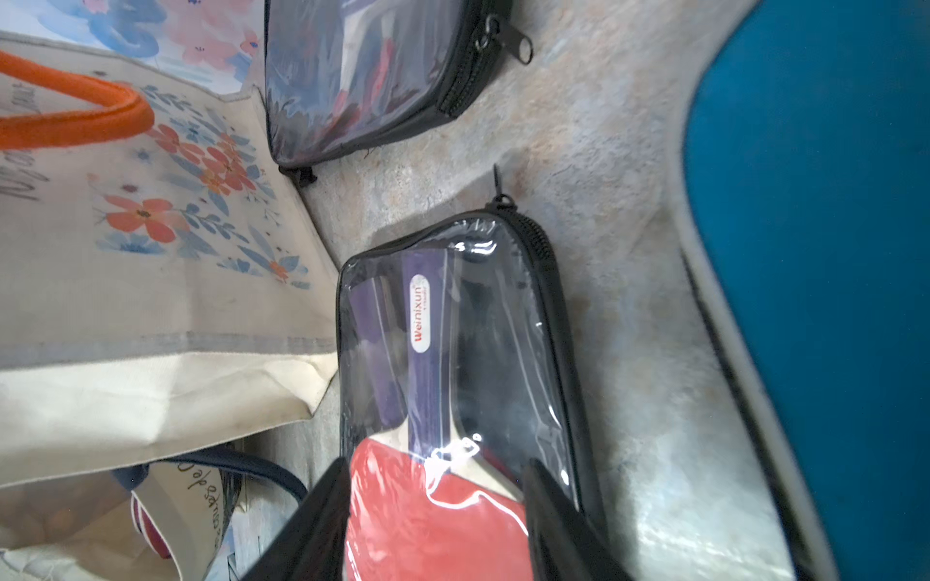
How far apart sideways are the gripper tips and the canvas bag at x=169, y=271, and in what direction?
17.7 cm left
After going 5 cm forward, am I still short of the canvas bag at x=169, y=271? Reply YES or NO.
YES
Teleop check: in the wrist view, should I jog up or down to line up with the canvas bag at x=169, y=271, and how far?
0.6 cm up
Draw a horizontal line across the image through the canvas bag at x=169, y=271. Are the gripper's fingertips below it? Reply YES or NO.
YES
